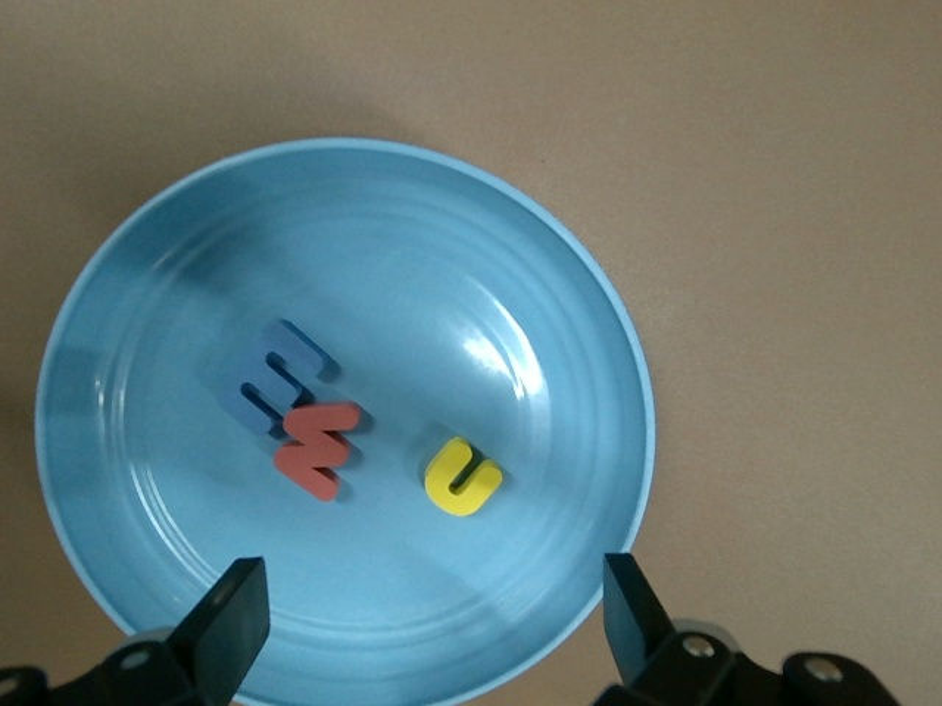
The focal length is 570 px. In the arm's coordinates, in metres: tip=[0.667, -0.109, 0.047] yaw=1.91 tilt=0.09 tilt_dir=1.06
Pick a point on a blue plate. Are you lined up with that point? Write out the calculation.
Blue plate: pixel (468, 322)
Going straight down, the gripper lands at: (436, 506)
Error right in the image ≈ 0.012 m
Error up in the image ≈ 0.064 m
Image right, in the arm's axes = (cos(yaw), sin(yaw)) = (cos(1.91), sin(1.91)) = (-0.333, 0.943)
Image up, in the arm's axes = (-sin(yaw), cos(yaw)) = (-0.943, -0.333)
Move = error right × image right + error up × image up = 0.012 × (-0.333, 0.943) + 0.064 × (-0.943, -0.333) = (-0.064, -0.010) m
Goal = tip + move = (0.667, -0.109) + (-0.064, -0.010) = (0.603, -0.119) m
Length of the move = √((-0.064)² + (-0.010)²) = 0.065 m
Lined up (within 0.02 m)? 0.065 ≥ 0.02, so no
